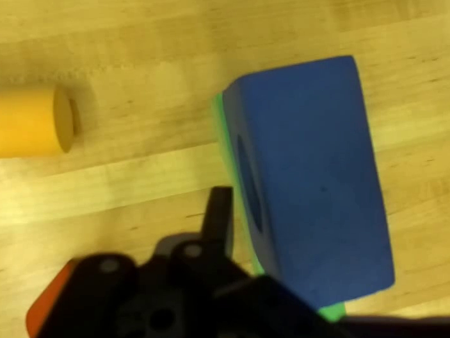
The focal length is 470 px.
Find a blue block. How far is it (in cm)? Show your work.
Pixel: (292, 106)
Opposite edges: (286, 66), (333, 303)
Size in the image = sqrt((333 - 286)^2 + (303 - 66)^2) = 242 px
Real size ≈ 7.4 cm
Depth = focal length * real size / size in the image = 470 * 7.4 / 242 = 14.4 cm
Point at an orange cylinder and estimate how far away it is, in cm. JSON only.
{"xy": [2, 122], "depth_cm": 23.1}
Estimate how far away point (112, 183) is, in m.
0.278
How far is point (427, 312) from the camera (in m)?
0.315
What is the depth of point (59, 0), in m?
0.270
